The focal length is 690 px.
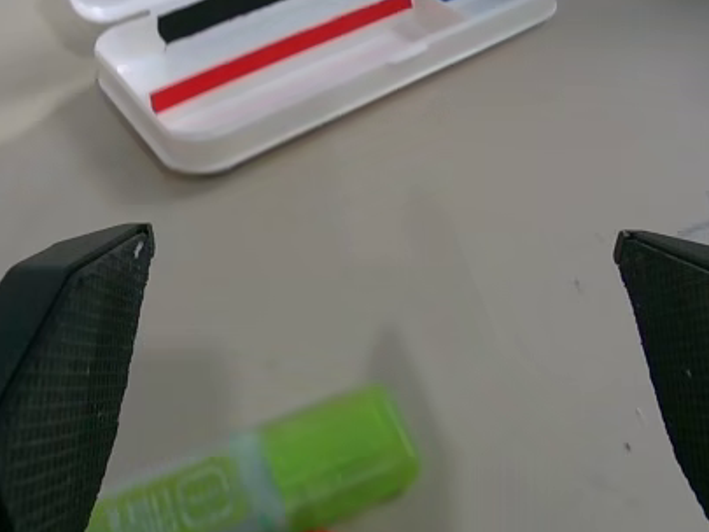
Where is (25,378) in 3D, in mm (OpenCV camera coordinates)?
(-30, 10, 63)

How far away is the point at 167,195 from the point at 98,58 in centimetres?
6.8

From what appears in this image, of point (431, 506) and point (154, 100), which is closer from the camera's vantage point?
point (431, 506)

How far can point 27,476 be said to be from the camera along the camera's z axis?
0.064m

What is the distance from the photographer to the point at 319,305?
0.704 feet

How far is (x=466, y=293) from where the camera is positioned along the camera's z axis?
21.5 cm

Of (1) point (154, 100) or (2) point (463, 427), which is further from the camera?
(1) point (154, 100)

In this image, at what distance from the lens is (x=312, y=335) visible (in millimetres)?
208

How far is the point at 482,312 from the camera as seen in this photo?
211 mm

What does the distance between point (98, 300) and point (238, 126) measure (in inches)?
6.60

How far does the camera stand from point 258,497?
16.4 centimetres

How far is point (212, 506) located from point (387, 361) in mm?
64

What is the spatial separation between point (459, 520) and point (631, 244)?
10.0cm

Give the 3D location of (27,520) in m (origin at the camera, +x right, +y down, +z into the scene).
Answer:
(-0.030, 0.023, 0.064)

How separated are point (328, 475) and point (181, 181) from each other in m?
0.129

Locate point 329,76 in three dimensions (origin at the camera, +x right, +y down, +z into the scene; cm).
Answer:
(-1.0, -7.8, 27.9)

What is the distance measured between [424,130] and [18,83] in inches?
6.98

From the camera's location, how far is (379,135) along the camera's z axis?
0.867ft

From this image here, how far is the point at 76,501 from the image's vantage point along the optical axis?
7.5 centimetres

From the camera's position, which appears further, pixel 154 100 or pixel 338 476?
pixel 154 100

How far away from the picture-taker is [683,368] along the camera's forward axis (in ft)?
0.286
